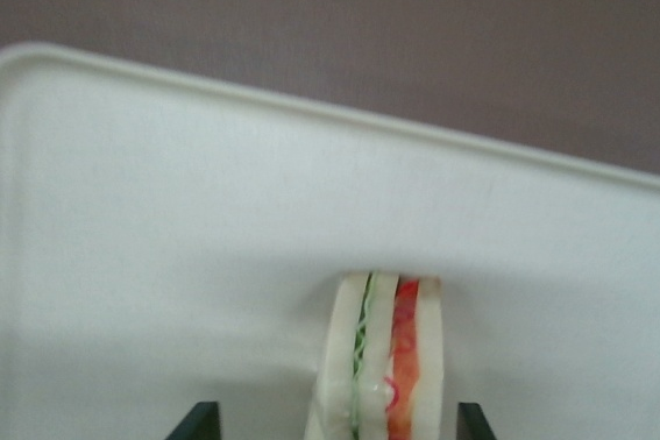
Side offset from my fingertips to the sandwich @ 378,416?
0.5 inches to the right.

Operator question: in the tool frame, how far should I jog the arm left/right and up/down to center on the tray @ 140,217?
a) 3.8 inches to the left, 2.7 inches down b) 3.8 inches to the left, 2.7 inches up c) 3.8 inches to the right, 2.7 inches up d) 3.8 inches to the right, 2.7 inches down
b

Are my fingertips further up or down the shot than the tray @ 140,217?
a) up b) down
b

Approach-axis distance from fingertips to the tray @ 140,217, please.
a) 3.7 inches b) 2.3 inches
b

